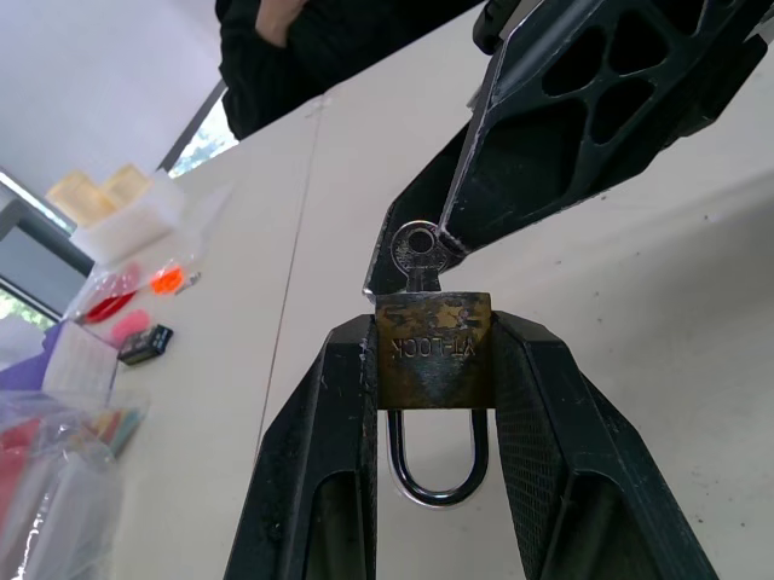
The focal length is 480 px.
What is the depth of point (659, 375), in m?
0.177
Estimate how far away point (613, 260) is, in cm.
21.9
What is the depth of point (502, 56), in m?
0.076
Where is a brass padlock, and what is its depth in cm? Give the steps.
Location: (433, 332)
Opposite edges: (433, 292), (435, 407)
Size in pixels = sqrt((435 - 433)^2 + (407 - 292)^2) = 115 px
Physical size ≈ 2.2 cm
Distance from the camera = focal length * physical size / size in pixels = 480 * 2.2 / 115 = 9.2 cm
